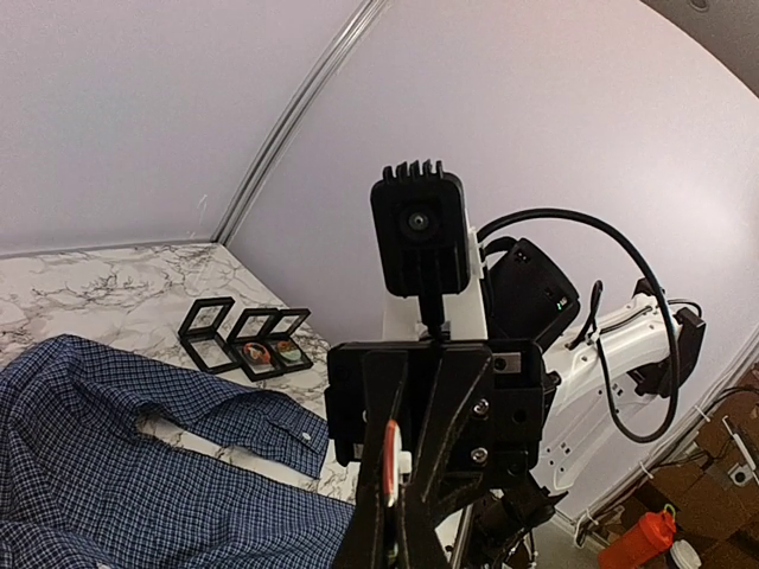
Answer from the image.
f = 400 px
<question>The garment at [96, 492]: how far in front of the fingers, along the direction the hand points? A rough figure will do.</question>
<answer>0.10 m</answer>
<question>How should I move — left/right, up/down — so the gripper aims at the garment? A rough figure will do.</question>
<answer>Left 0.26 m, down 0.18 m</answer>
